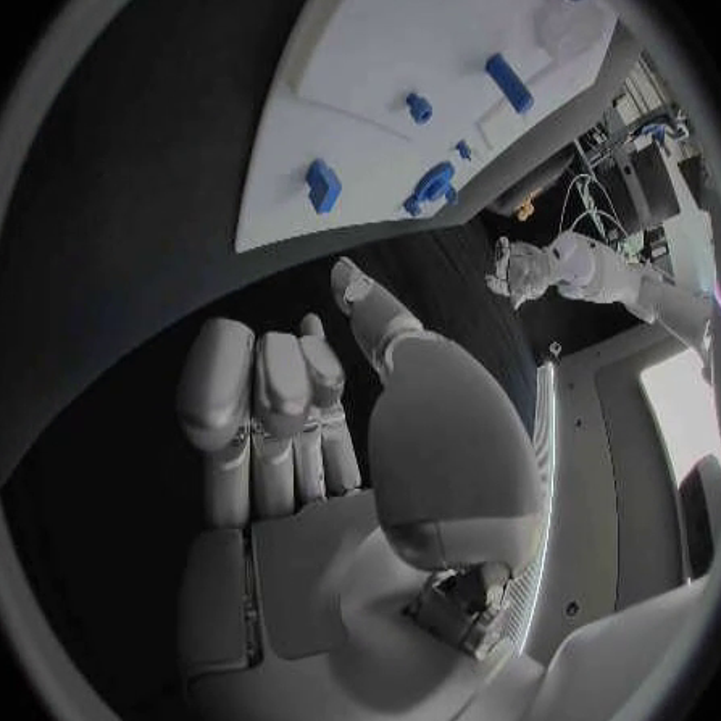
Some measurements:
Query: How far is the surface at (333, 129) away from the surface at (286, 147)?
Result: 0.1 feet
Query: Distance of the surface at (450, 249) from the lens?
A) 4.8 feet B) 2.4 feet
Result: A) 4.8 feet
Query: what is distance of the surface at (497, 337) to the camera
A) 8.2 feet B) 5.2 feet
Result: B) 5.2 feet
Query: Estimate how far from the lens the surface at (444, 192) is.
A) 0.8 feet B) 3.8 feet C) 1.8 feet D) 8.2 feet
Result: A) 0.8 feet
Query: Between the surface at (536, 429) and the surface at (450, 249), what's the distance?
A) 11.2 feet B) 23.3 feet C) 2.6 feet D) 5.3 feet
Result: D) 5.3 feet
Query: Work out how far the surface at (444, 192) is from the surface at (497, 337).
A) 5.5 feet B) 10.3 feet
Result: A) 5.5 feet
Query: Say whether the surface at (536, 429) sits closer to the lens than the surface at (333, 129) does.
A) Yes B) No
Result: B) No
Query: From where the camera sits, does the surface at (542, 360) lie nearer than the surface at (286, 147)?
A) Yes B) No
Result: B) No
